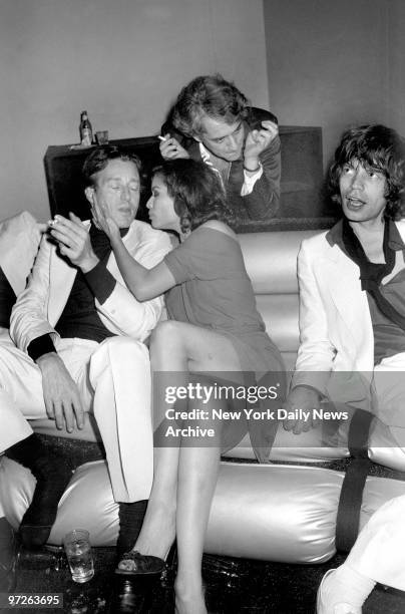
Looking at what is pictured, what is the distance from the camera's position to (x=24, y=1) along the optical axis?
332 cm

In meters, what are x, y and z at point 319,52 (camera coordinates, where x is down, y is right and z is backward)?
(-1.27, 0.58, -3.08)

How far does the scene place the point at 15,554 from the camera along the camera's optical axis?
1406 millimetres

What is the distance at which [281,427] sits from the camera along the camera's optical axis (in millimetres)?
1487

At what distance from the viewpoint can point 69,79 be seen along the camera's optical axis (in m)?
3.45

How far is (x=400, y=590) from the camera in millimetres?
1257

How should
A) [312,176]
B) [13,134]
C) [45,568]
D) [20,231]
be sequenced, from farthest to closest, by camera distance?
[13,134], [312,176], [20,231], [45,568]

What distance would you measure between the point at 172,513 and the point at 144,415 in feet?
0.72

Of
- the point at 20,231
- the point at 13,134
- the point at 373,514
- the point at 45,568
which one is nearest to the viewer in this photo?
the point at 373,514

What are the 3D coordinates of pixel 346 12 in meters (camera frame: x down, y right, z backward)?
(-1.37, 0.67, -2.88)

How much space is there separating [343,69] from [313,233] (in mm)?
1522

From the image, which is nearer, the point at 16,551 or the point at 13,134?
the point at 16,551

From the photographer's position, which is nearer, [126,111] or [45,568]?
[45,568]

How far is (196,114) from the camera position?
5.95ft

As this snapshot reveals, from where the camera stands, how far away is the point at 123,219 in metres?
1.75

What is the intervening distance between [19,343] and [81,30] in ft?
7.74

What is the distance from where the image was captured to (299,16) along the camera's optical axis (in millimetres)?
3131

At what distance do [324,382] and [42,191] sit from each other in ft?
8.25

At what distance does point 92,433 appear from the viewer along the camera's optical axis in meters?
1.61

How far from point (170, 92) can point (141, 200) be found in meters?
1.43

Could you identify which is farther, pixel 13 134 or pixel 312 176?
pixel 13 134

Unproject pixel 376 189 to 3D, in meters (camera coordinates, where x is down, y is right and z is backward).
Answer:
(-0.28, 0.42, -1.48)

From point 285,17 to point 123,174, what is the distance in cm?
200
